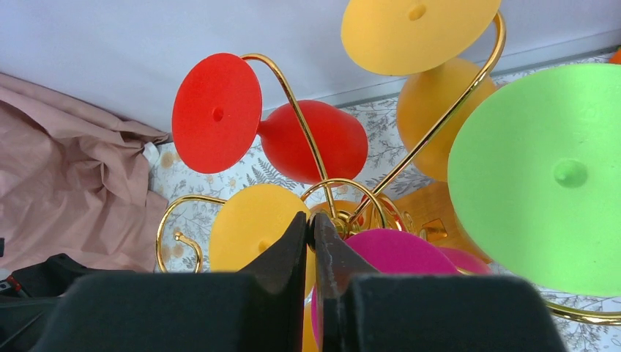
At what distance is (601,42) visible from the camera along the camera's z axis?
0.416 meters

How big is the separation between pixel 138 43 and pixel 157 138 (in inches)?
13.29

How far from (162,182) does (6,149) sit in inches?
10.08

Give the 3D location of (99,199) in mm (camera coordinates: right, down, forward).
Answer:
(-455, 43, 669)

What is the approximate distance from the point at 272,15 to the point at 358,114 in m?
0.223

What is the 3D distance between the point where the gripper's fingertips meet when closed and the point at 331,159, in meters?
0.116

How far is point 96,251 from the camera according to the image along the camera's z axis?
2.136 ft

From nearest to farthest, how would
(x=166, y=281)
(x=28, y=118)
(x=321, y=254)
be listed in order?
(x=166, y=281), (x=321, y=254), (x=28, y=118)

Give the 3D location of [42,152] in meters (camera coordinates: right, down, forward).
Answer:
(-0.468, -0.048, 0.539)

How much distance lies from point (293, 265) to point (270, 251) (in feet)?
0.045

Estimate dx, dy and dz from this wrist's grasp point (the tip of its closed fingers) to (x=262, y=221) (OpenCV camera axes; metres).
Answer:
(-0.027, 0.004, 0.025)

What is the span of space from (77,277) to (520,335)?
19.29 inches

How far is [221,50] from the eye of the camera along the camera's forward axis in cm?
42.4

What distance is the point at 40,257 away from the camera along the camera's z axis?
0.583 meters

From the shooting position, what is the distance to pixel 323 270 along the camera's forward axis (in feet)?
0.269

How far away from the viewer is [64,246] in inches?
23.91

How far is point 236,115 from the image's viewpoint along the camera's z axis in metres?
0.183

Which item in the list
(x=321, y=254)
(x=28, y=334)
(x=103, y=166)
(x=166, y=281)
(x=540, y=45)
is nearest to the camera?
(x=166, y=281)

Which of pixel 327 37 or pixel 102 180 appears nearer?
pixel 327 37

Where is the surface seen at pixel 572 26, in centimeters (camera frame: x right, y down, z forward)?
(33.8, -19.9, 40.9)

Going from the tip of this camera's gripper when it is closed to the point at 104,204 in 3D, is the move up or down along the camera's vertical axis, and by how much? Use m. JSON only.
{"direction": "down", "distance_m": 0.034}

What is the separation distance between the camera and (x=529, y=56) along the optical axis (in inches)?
17.58

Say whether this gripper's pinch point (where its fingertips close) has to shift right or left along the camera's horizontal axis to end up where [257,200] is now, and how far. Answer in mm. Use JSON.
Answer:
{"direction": "left", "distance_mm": 31}

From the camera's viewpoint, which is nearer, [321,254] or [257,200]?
[321,254]

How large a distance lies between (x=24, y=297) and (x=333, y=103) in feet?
1.622

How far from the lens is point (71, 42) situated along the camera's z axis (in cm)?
39.4

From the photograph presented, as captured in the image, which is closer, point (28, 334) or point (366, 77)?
point (28, 334)
